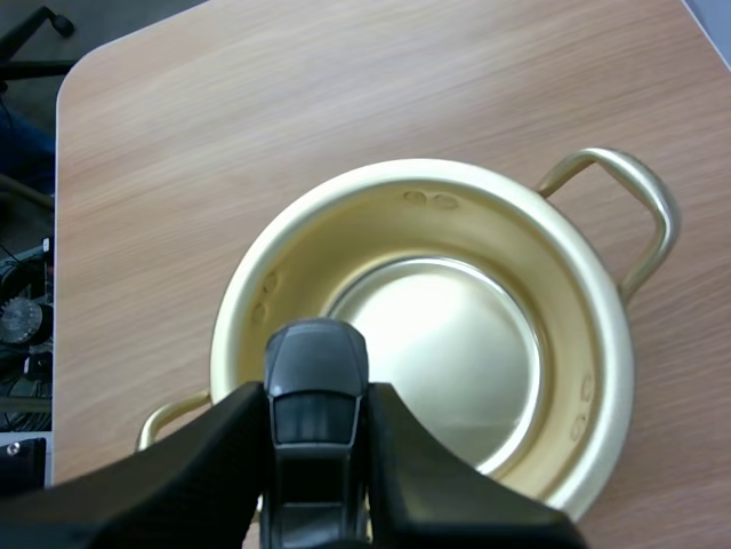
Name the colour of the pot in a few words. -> Pale gold
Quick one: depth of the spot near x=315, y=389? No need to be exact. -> 10cm
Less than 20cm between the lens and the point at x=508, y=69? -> no
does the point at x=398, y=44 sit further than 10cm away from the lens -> yes
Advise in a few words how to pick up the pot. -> Grip it by a side handle
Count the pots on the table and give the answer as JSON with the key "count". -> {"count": 1}
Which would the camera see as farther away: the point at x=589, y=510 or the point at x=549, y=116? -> the point at x=549, y=116
